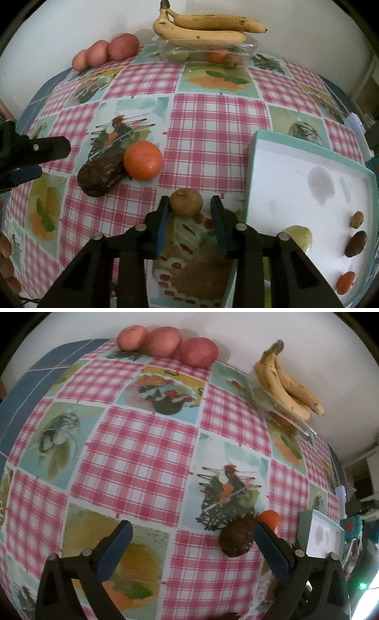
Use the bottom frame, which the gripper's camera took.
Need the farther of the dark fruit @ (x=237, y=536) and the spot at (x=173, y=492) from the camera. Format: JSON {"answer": "spot at (x=173, y=492)"}
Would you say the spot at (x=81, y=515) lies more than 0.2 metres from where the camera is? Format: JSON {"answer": false}
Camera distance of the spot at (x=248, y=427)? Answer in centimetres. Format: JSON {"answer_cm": 21.0}
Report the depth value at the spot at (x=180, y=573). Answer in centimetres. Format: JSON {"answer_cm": 12.8}
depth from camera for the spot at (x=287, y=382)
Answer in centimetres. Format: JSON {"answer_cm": 19.0}
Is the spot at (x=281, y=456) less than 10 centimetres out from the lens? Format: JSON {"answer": false}
